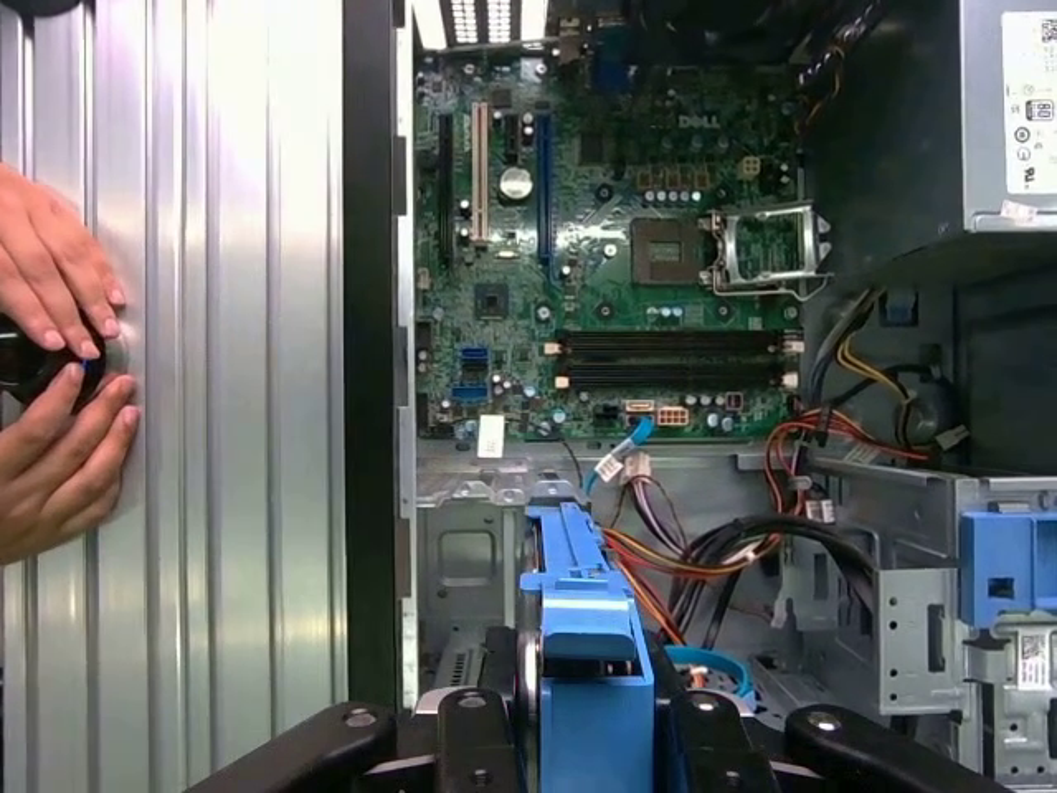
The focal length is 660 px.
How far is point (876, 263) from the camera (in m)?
0.344
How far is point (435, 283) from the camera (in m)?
0.410
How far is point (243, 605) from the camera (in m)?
0.425
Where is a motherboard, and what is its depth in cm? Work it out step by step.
Location: (578, 314)
Opposite edges: (606, 438), (609, 77)
Apparent size = √((609 − 606)² + (438 − 77)²) = 361 px
Actual size ≈ 22.9 cm
Distance = focal length × actual size ÷ apparent size = 660 × 22.9 ÷ 361 = 41.9 cm
